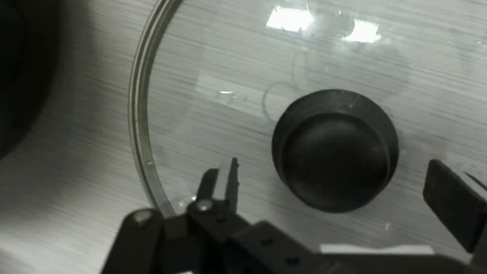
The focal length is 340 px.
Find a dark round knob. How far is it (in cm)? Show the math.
Position in the image: (334, 136)
Edges: (291, 104), (379, 192)
Size in pixels = √((379 - 291)² + (192 - 104)²) = 124 px
True size ≈ 5.5 cm
Depth = focal length × true size / size in pixels = 340 × 5.5 / 124 = 15.1 cm
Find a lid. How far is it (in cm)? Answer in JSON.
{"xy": [430, 35], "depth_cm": 17.4}
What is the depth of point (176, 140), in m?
0.22
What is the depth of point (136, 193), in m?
0.24
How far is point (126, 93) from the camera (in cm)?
22.1
